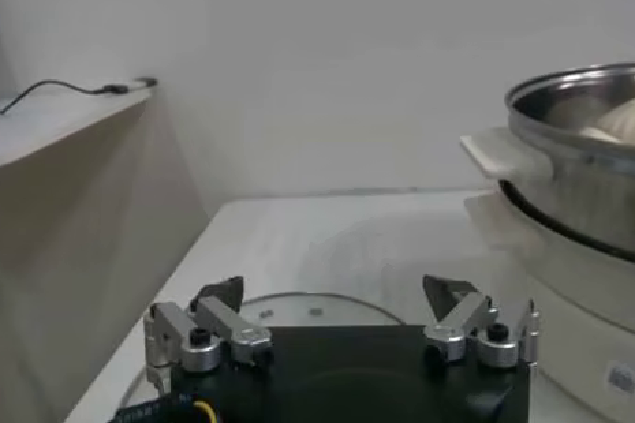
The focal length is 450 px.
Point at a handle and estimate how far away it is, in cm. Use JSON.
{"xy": [505, 160], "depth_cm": 32.0}
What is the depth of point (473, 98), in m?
0.67
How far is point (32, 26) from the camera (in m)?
0.74
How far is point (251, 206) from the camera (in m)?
0.76
